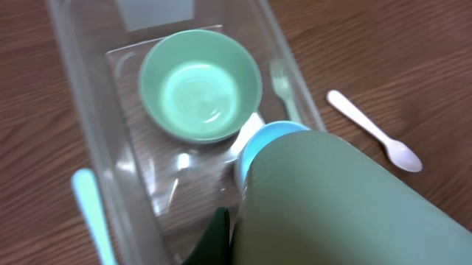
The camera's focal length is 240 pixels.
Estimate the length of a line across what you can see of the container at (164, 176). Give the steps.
True span: about 18.6 cm
Edges: (86, 139), (301, 78)
Span in the image = sqrt((301 - 86)^2 + (139 - 78)^2) = 223 px
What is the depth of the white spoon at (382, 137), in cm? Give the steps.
True span: about 15.8 cm
Edges: (333, 90), (417, 171)
Span in the image = sqrt((417 - 333)^2 + (171 - 90)^2) = 117 px
Depth = focal length * true span / span in the image = 240 * 15.8 / 117 = 32.4 cm
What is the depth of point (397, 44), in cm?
38.1
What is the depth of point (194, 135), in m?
0.266
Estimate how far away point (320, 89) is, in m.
0.337
